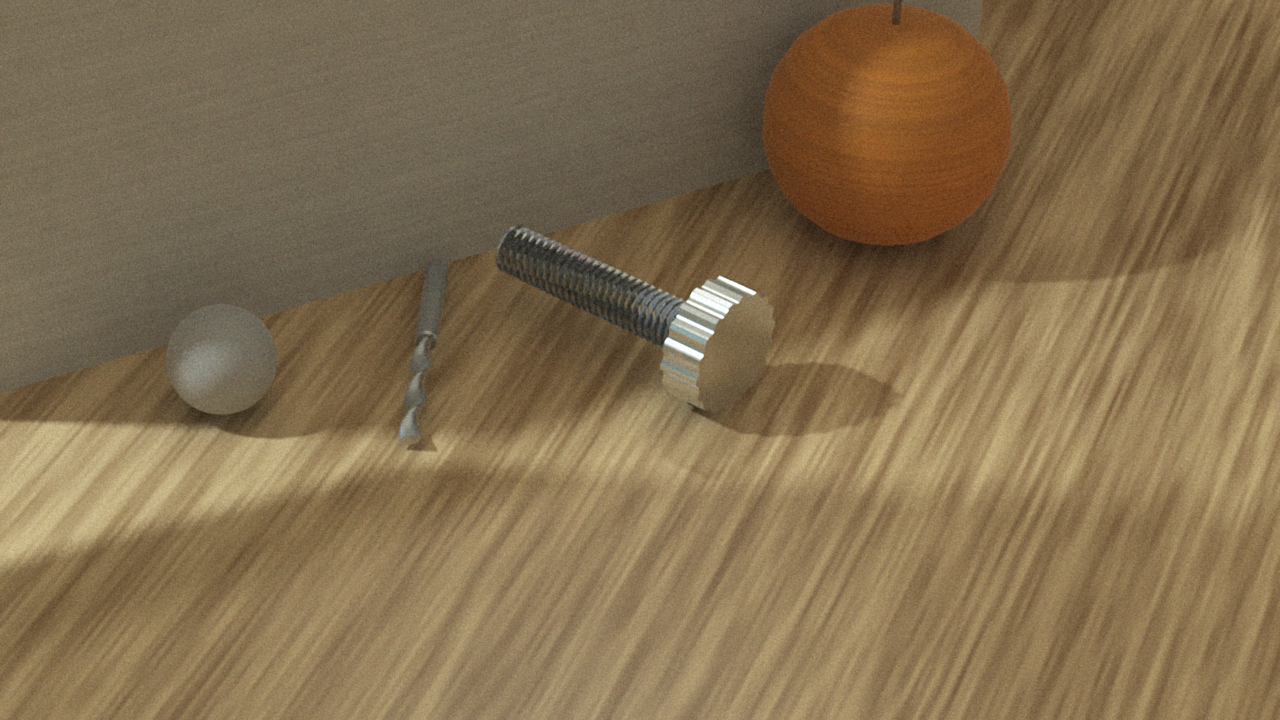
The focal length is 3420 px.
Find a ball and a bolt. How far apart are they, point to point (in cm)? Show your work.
Ball: at (221, 359), depth: about 98.1 cm
Bolt: at (689, 334), depth: about 99.0 cm
Difference in the image plane: about 13.5 cm
Depth difference = 99.0 - 98.1 = 0.9 cm
Straight-line distance = sqrt(difference in the image plane^2 + depth difference^2) = sqrt(13.5^2 + 0.9^2) = 13.5 cm
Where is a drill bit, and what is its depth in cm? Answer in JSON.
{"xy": [423, 348], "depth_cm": 102.3}
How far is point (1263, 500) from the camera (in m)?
0.986
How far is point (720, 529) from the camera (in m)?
0.965
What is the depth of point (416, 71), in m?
1.028
